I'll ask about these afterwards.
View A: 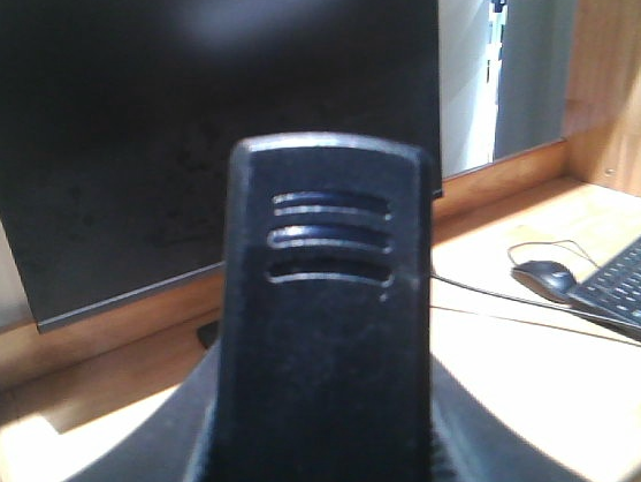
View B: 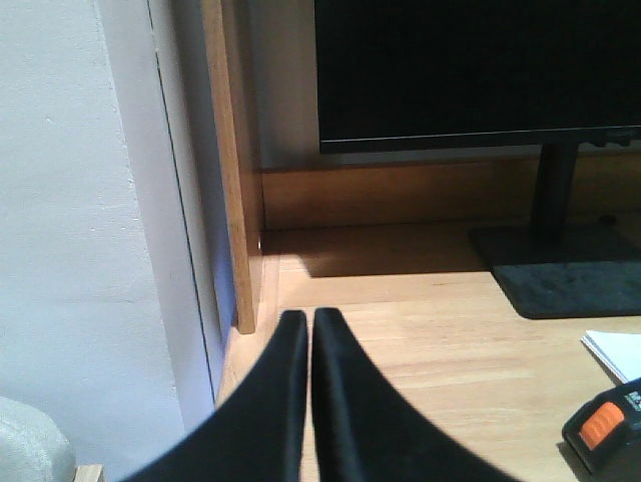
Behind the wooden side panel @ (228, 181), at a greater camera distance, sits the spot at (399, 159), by 0.23 metres.
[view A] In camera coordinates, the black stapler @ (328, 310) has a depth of 0.08 metres.
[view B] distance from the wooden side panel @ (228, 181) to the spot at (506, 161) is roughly 0.39 metres
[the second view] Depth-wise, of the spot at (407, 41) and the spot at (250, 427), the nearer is the spot at (250, 427).
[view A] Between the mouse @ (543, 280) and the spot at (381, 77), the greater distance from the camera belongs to the mouse @ (543, 280).
